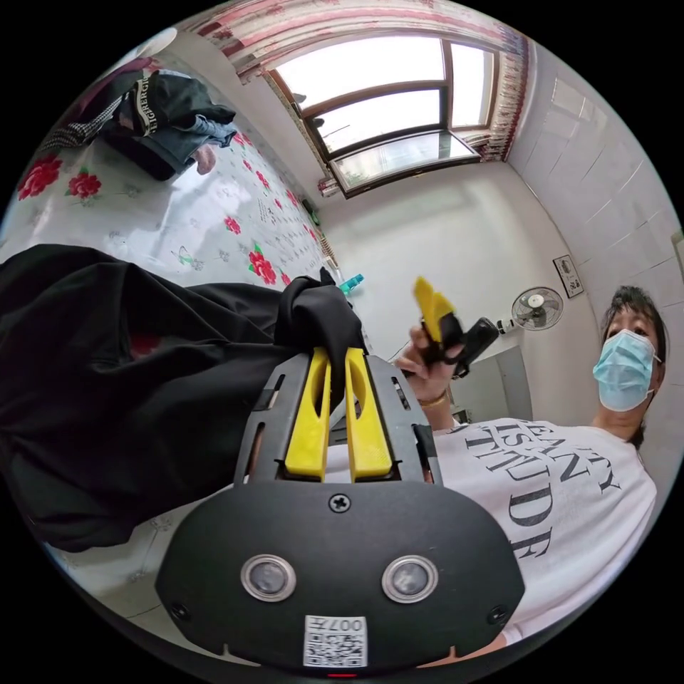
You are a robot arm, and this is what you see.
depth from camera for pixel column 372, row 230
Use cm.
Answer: 205.3
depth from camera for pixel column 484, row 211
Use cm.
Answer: 169.5
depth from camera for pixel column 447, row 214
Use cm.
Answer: 181.6
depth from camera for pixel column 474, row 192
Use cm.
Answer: 171.0
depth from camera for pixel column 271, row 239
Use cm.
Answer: 85.5
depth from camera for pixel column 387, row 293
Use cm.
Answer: 201.6
